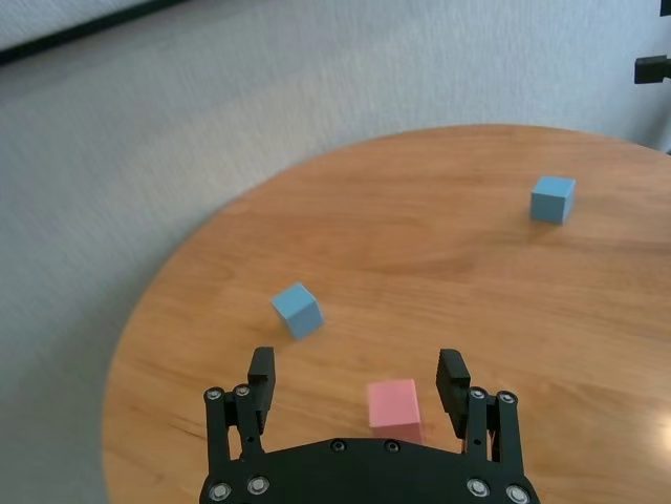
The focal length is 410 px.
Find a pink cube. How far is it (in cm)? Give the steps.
Pixel: (396, 406)
Edges: (368, 413), (419, 410)
Span in the image = √((419 − 368)² + (413 − 410)²) = 51 px
True span ≈ 3.1 cm
Depth = focal length × true span / span in the image = 410 × 3.1 / 51 = 24.9 cm
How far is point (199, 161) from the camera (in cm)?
53.2
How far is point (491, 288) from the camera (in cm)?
34.4
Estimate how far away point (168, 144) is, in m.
0.50
